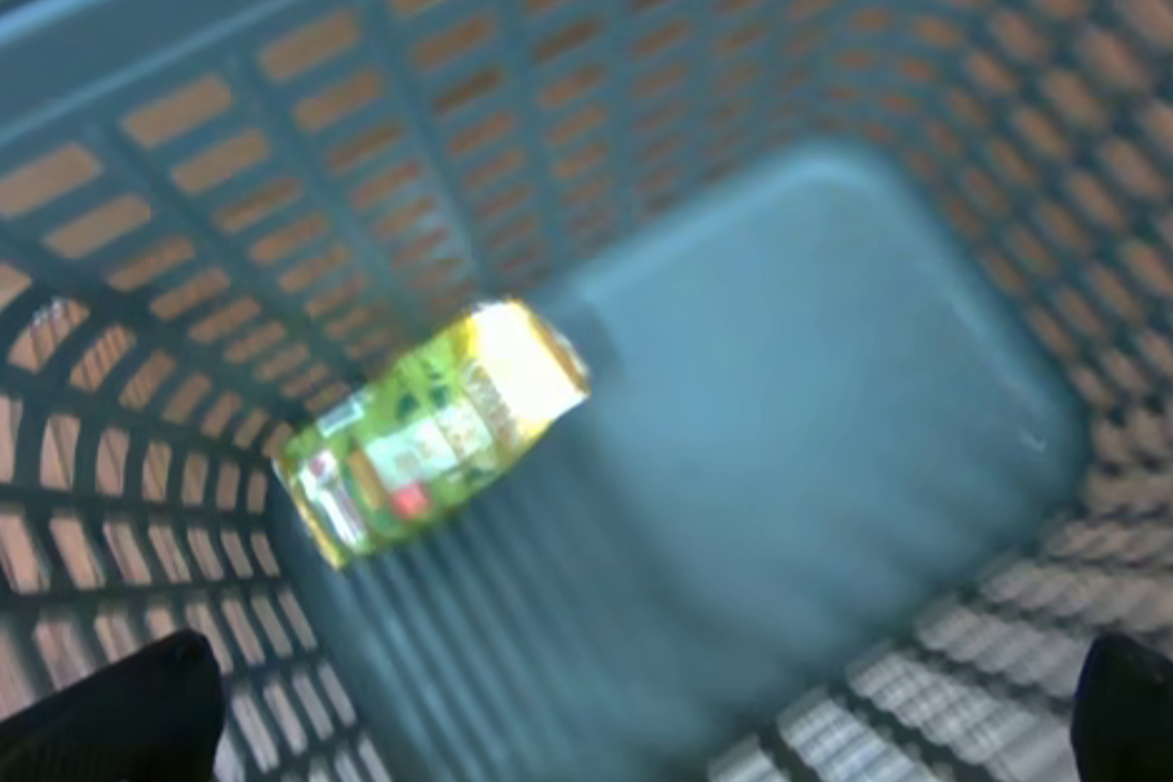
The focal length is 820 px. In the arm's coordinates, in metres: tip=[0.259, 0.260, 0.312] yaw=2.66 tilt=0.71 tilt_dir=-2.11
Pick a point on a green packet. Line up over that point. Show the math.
Green packet: pixel (422, 437)
Spot straight below the gripper: (597, 621)
Offset right in the image ~ -0.079 m
Offset up in the image ~ 0.077 m
Image right, in the arm's axes = (cos(yaw), sin(yaw)) = (cos(2.66), sin(2.66)) = (-0.886, 0.463)
Image up, in the arm's axes = (-sin(yaw), cos(yaw)) = (-0.463, -0.886)
Move = offset right * image right + offset up * image up = -0.079 * (-0.886, 0.463) + 0.077 * (-0.463, -0.886) = (0.034, -0.105) m
Goal = tip + move = (0.259, 0.260) + (0.034, -0.105) = (0.293, 0.155) m
Length of the move = sqrt(0.034**2 + (-0.105)**2) = 0.110 m
Lined up already (within 0.02 m)? 0.110 >= 0.02, so no
